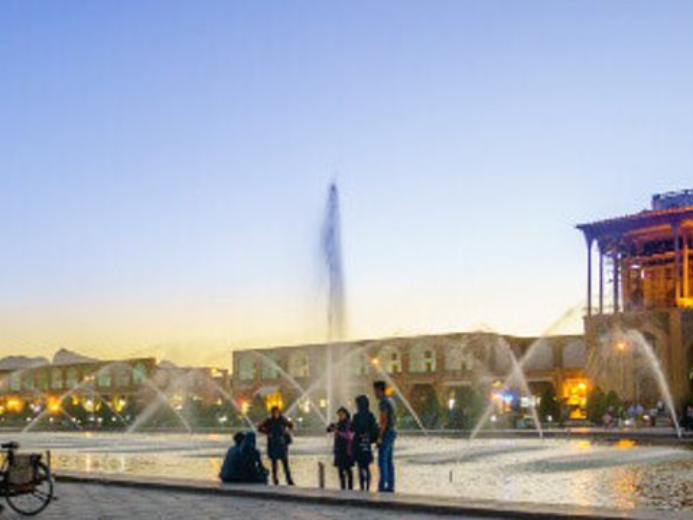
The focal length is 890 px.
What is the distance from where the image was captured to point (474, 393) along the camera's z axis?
44.2 m

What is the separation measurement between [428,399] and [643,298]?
15245mm

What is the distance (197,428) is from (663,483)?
123 ft

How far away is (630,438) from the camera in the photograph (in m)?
31.5

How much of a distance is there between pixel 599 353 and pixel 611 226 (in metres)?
7.20

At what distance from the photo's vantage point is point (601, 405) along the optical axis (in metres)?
40.3

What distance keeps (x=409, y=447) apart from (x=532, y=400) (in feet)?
58.4

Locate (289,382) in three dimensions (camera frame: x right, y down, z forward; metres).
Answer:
(-4.61, 9.85, 71.23)

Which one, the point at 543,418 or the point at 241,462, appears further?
the point at 543,418

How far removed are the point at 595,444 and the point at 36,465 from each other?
21927 mm

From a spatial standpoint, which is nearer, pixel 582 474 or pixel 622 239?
pixel 582 474

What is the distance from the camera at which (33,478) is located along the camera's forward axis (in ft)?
34.1

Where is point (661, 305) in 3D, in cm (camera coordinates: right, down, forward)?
(1701, 247, 4835)

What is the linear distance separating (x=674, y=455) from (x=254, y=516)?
15.6 meters

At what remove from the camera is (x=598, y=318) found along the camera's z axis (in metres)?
47.7

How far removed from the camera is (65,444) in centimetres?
3555

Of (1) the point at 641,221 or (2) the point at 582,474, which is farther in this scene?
(1) the point at 641,221

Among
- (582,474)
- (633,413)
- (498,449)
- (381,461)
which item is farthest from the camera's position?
(633,413)

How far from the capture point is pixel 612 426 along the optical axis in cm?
3860

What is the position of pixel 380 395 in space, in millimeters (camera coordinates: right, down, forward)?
(464, 1856, 12154)

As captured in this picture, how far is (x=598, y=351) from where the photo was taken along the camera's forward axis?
4709cm

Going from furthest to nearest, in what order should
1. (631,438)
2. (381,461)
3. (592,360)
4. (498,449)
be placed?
1. (592,360)
2. (631,438)
3. (498,449)
4. (381,461)

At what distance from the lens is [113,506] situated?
11.2m
